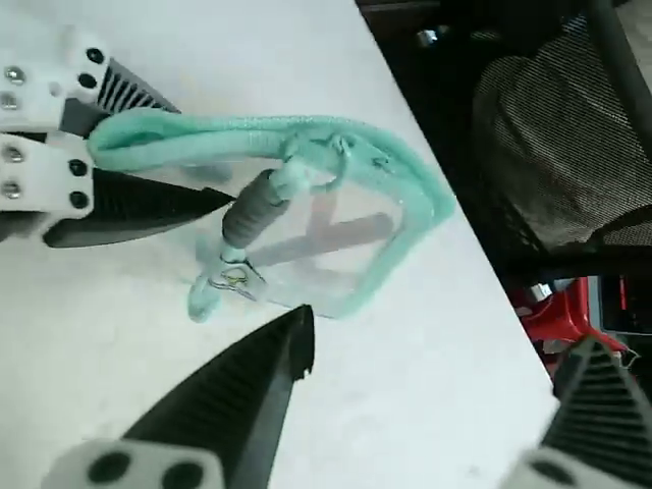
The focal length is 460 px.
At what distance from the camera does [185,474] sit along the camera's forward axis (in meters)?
0.073

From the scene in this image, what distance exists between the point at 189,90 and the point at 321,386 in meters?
0.258

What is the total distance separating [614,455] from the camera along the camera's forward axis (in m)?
0.081

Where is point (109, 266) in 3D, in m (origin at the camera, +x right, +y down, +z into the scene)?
(-0.149, 0.014, 0.299)

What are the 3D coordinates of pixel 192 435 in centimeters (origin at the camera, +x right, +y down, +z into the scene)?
(-2.6, 3.4, 8.3)

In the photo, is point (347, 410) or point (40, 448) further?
point (347, 410)

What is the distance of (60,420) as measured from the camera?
265 millimetres

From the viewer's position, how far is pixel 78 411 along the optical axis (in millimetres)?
271

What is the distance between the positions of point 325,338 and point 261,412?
292mm

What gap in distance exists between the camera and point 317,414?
36.3cm

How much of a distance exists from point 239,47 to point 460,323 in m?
0.344

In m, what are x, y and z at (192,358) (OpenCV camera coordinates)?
(-0.101, 0.078, 0.316)

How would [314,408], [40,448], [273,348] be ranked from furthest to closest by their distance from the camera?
[314,408] → [40,448] → [273,348]

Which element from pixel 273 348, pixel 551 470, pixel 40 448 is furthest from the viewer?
pixel 40 448

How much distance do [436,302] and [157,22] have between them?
354mm

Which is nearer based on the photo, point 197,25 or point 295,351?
point 295,351

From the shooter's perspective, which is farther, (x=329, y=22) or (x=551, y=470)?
(x=329, y=22)

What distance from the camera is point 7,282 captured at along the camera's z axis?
0.265 metres

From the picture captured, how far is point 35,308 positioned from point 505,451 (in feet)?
1.480

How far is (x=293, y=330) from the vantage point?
122 mm

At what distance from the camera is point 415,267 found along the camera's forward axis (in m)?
0.464

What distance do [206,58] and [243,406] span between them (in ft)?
1.156

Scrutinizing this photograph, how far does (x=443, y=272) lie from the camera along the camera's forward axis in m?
0.489
